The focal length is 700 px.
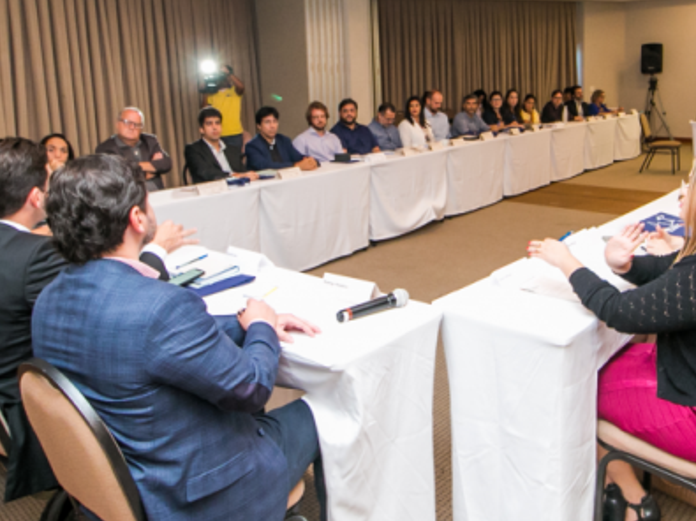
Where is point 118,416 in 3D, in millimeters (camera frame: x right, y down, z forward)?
(-380, 260, 1218)

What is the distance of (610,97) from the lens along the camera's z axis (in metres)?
11.8

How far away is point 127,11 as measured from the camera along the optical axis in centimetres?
588

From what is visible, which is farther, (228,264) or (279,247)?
(279,247)

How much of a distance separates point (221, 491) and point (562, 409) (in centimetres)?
71

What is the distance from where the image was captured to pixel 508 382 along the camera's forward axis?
155 centimetres

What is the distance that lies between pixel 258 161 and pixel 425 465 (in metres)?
3.58

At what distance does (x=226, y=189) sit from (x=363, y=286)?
89.7 inches

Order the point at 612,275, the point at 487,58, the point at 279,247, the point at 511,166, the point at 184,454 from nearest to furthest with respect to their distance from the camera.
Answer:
the point at 184,454 → the point at 612,275 → the point at 279,247 → the point at 511,166 → the point at 487,58

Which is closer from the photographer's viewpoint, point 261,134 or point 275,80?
point 261,134

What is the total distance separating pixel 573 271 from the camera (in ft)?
5.19

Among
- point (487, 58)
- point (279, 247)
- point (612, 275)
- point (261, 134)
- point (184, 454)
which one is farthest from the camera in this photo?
point (487, 58)

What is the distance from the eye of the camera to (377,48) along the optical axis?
7.71 m

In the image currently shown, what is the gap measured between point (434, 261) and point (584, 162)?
4308 millimetres

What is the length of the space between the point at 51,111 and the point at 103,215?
15.4 feet

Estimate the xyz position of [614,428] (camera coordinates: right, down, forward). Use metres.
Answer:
(0.62, 0.39, 1.60)

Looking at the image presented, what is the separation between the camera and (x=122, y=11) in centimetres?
584

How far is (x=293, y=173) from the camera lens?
14.7ft

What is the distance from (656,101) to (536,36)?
2627mm

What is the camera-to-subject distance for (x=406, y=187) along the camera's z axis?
5201 millimetres

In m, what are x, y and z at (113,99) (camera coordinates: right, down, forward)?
(-1.93, -1.35, 5.93)

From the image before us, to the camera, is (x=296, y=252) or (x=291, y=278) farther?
(x=296, y=252)

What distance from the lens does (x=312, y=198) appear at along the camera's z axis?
445cm
